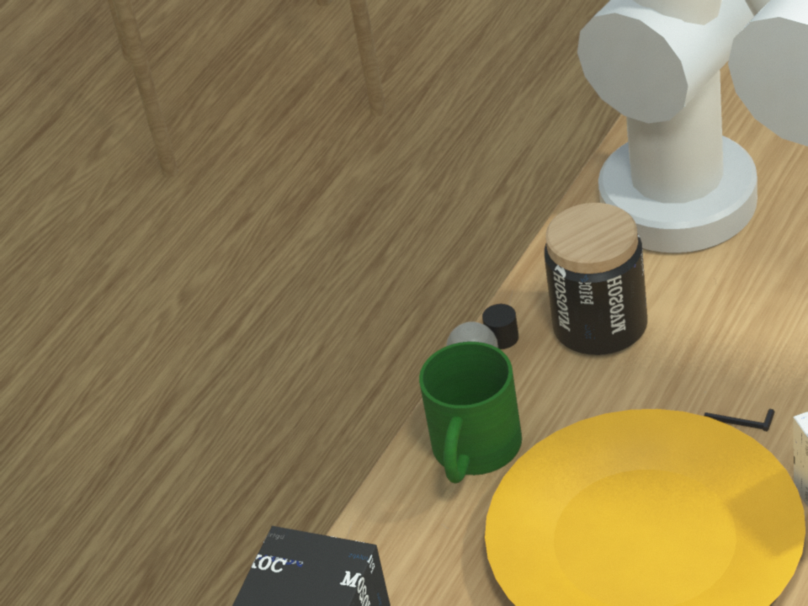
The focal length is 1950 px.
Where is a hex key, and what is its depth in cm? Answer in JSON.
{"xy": [745, 422], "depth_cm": 152.9}
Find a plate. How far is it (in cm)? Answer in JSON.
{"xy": [645, 516], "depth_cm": 147.5}
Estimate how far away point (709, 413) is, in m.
1.541
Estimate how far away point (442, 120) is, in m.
3.390
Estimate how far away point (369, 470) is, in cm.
281.0
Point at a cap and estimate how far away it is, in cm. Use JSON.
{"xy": [502, 324], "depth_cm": 161.8}
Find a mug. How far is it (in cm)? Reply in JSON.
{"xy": [474, 426], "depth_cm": 149.7}
